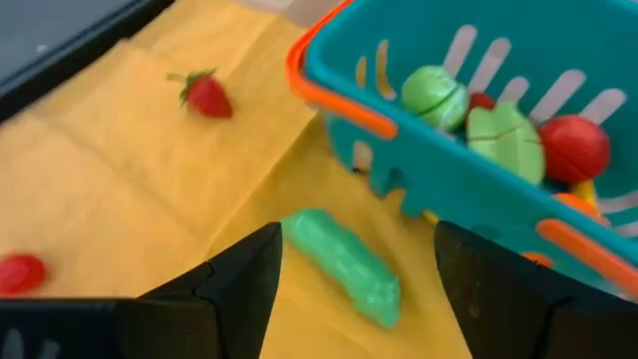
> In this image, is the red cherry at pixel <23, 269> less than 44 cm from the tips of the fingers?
Yes
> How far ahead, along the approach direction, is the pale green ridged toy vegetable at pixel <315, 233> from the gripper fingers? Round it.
8 cm
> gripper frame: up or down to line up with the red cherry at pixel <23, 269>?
Down
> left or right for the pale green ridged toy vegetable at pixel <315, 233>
Left
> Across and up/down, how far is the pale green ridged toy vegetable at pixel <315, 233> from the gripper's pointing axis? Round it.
Left 1 cm, down 4 cm
